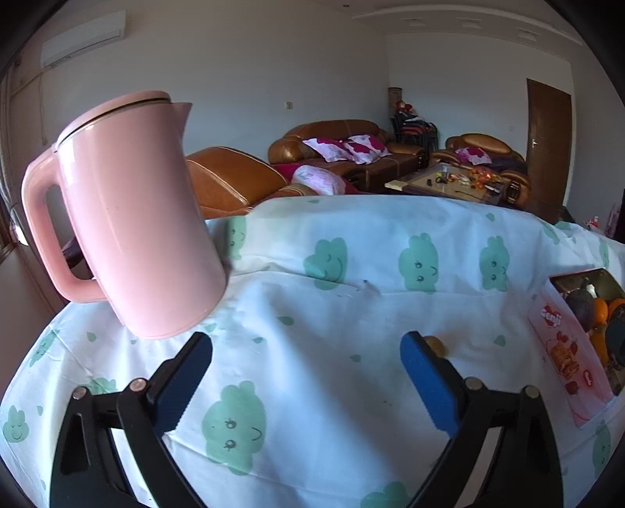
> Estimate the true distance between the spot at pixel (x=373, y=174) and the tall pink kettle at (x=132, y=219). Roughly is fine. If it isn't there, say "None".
Approx. 90 inches
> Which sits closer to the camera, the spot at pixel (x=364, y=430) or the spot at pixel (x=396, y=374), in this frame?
The spot at pixel (x=364, y=430)
